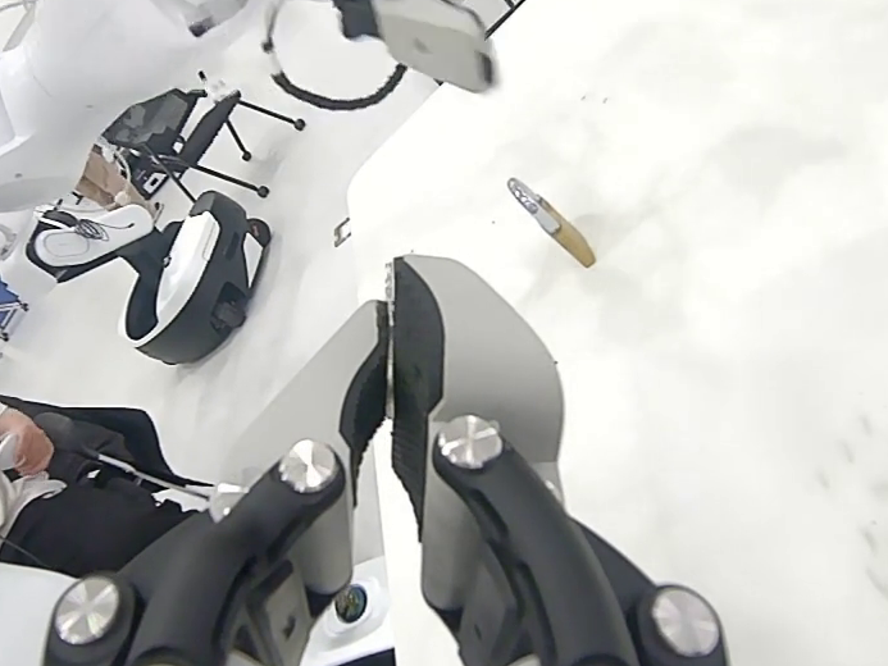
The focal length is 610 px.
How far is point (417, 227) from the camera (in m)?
0.54
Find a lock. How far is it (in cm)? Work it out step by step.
Location: (556, 227)
Endpoints: (509, 179), (593, 263)
Span in the image = √((593 - 509)² + (263 - 179)²) = 119 px
Physical span ≈ 7.1 cm
Depth = focal length · physical span / span in the image = 610 · 7.1 / 119 = 36.4 cm
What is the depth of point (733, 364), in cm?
26.2
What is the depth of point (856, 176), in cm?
26.1
